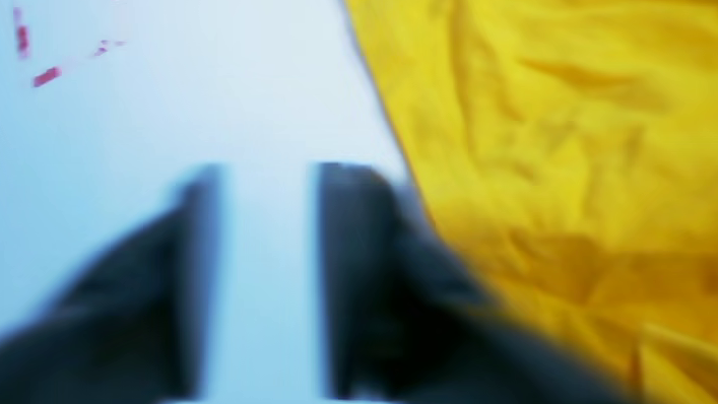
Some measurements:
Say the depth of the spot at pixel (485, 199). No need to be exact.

In camera coordinates, the spot at pixel (485, 199) has a depth of 8 inches.

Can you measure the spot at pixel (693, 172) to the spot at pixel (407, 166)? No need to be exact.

In the real scene, the spot at pixel (693, 172) and the spot at pixel (407, 166) are separated by 4 inches, point to point.

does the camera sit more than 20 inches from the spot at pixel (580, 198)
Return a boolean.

false

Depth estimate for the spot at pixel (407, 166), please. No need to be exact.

The estimated depth of the spot at pixel (407, 166) from the camera is 9 inches.

